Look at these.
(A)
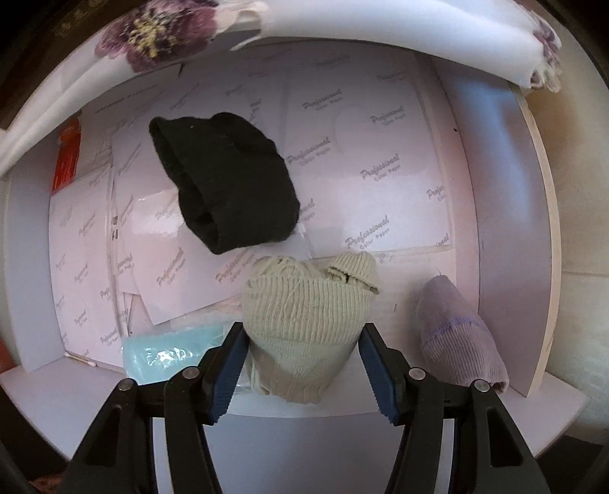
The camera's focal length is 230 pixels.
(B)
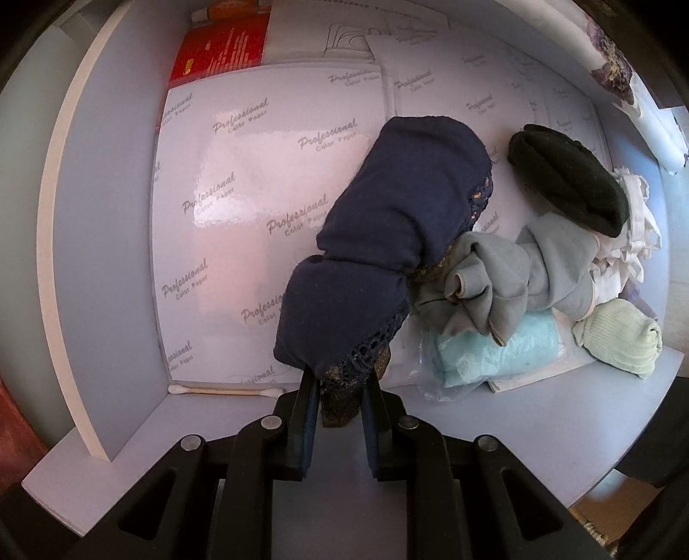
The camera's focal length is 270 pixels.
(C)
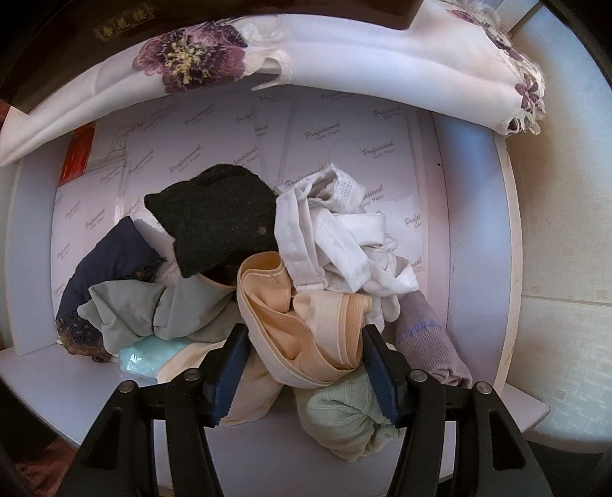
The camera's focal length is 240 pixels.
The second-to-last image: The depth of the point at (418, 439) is 6.7 cm.
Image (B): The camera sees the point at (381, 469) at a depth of 6.2 cm.
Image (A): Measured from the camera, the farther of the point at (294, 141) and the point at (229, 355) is the point at (294, 141).
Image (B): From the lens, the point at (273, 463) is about 6.5 cm away.
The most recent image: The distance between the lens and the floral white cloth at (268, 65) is 8.7 cm.
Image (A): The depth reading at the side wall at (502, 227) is 12.5 cm.
